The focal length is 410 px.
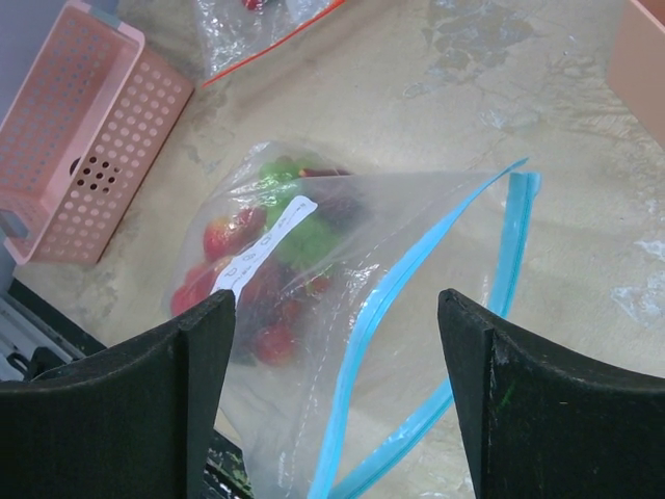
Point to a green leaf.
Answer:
(307,242)

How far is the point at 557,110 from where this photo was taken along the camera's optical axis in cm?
31.4

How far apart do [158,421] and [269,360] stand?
159 millimetres

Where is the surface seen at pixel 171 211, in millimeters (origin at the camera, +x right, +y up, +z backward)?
(-200, 52, -486)

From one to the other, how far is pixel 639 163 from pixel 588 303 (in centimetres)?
10.5

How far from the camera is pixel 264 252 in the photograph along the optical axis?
268mm

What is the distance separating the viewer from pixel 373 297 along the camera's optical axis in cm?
19.4

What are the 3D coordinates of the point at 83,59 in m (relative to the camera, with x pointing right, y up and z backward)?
(-0.358, 0.273, -0.564)

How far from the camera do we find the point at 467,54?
356 millimetres

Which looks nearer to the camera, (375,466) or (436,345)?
(375,466)

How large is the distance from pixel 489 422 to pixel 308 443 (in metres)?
0.139

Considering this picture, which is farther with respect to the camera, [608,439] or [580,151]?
[580,151]

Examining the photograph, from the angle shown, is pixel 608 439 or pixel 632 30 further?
pixel 632 30

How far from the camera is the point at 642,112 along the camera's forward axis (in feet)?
0.912

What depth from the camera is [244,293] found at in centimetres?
25.4

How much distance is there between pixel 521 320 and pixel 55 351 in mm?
571

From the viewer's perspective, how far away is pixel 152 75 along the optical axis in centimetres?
45.4

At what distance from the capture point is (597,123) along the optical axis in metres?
0.300
